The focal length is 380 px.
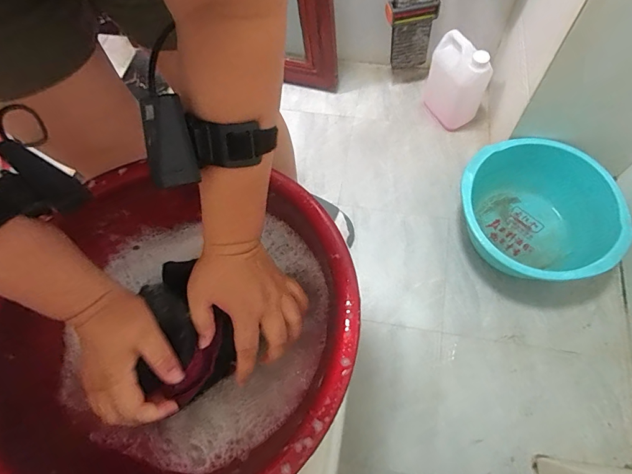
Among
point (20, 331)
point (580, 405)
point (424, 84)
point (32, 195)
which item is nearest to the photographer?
point (32, 195)

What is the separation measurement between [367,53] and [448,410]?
109.0 cm

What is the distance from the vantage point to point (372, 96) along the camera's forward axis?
1.138m

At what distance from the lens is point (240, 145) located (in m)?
0.320

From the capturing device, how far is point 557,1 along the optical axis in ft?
2.182

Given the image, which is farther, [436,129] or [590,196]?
[436,129]

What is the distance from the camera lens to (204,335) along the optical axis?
0.375m

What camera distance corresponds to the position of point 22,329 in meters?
0.425

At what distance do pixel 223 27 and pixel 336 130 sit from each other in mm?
861

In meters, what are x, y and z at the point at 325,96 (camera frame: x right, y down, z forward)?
(0.032, -0.426, 1.154)

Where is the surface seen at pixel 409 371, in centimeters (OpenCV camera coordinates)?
(21.1, 30.0, 83.5)

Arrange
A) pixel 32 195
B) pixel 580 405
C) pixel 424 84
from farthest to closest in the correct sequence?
1. pixel 424 84
2. pixel 580 405
3. pixel 32 195

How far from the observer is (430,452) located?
2.520 feet

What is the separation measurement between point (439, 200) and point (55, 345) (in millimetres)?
849

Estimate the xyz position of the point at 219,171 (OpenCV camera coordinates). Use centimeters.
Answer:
(-8.3, -5.7, 33.8)

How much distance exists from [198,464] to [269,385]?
0.327ft

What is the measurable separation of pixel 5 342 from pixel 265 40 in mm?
391

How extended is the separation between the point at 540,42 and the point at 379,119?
1.501 feet

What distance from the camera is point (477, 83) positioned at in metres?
0.893

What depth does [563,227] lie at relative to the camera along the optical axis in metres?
0.876

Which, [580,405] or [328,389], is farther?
[580,405]

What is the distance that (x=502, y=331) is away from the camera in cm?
84.9

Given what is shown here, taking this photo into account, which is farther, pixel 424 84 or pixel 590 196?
pixel 424 84
